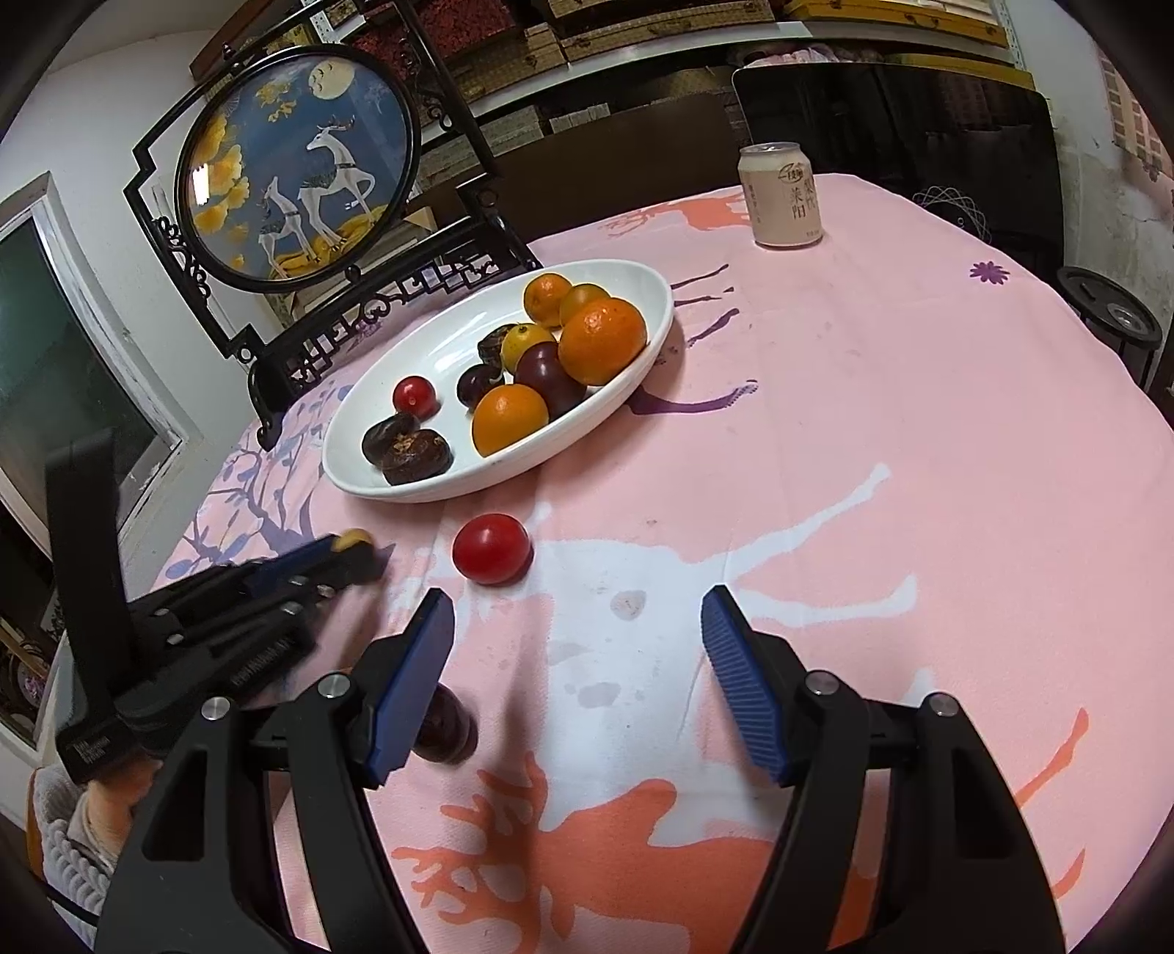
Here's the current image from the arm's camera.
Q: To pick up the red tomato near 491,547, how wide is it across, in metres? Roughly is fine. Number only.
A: 0.03
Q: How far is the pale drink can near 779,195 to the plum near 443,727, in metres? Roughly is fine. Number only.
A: 0.41
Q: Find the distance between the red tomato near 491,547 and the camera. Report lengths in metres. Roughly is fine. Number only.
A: 0.18
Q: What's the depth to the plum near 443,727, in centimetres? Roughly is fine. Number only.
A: 13
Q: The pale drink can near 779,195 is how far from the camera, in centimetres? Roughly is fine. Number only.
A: 29
